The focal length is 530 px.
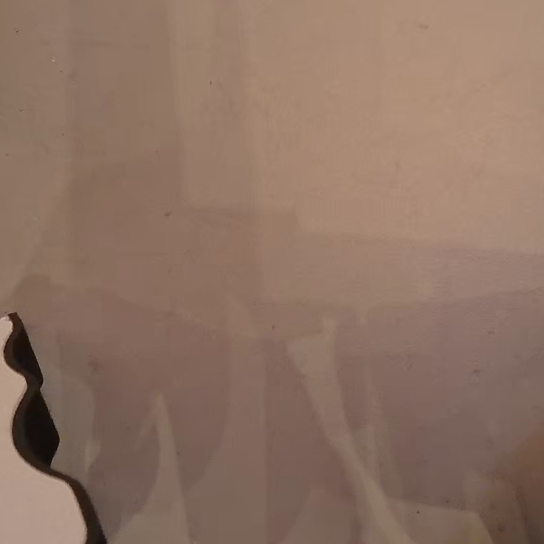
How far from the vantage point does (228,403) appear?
0.135 meters

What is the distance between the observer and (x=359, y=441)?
0.128 metres

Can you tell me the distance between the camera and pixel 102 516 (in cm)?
12.9

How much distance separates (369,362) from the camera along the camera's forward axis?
5.29 inches

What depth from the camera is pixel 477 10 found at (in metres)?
0.163

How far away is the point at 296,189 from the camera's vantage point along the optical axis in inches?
5.96
